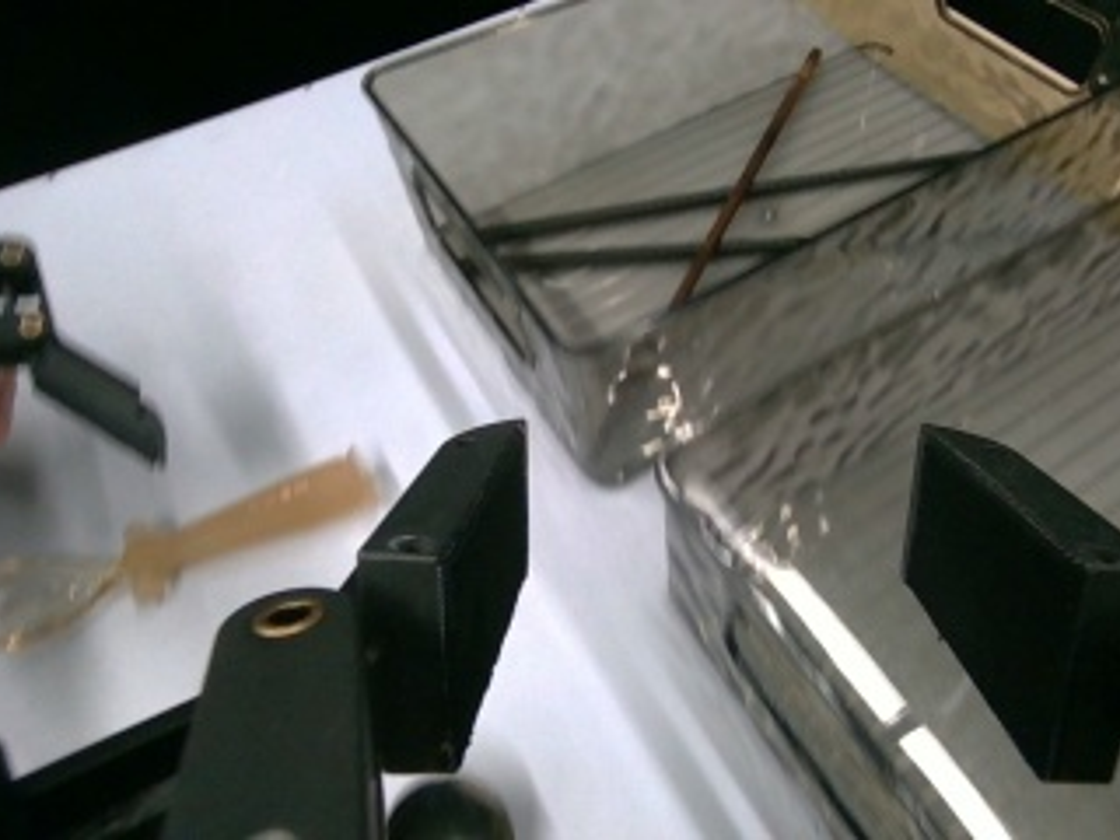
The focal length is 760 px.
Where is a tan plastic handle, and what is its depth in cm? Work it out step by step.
Pixel: (320, 495)
Opposite edges: (126, 572), (360, 469)
Span in the image = √((360 - 126)² + (572 - 469)²) = 256 px
True span ≈ 7.8 cm
Depth = focal length · true span / span in the image = 760 · 7.8 / 256 = 23.2 cm
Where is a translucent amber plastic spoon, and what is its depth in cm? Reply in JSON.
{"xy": [12, 603], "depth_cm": 24.5}
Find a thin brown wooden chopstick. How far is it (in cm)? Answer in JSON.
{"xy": [810, 61], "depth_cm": 37.3}
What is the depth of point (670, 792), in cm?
20.6
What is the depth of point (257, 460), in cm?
27.2
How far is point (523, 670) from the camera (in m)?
0.226
